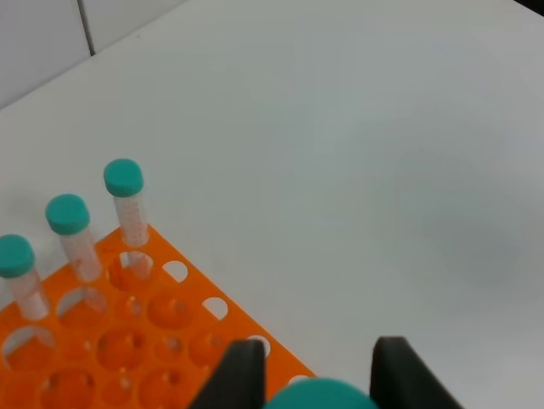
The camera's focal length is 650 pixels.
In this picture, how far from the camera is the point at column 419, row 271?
467mm

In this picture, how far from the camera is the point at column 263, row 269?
462mm

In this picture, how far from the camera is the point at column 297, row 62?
592mm

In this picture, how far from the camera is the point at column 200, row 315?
388mm

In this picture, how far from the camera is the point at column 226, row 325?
384mm

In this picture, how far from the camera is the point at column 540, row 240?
489mm

